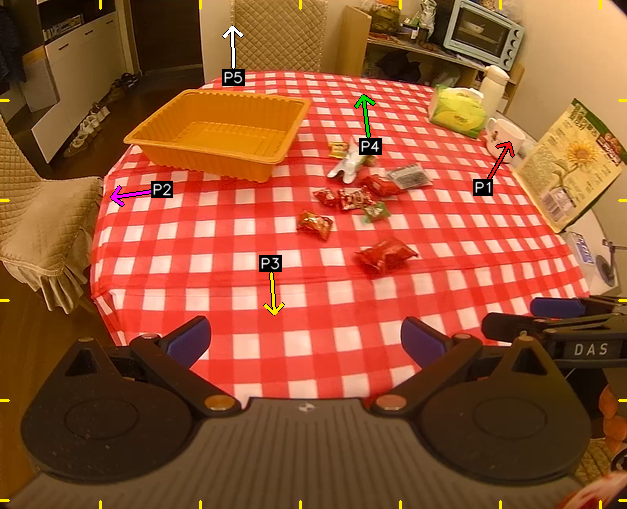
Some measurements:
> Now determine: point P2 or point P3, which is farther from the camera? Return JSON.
{"answer": "point P2"}
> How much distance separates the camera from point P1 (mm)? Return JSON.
{"answer_mm": 520}
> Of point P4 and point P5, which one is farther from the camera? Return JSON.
{"answer": "point P5"}
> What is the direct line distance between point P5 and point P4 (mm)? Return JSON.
{"answer_mm": 800}
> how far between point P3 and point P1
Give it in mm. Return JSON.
{"answer_mm": 625}
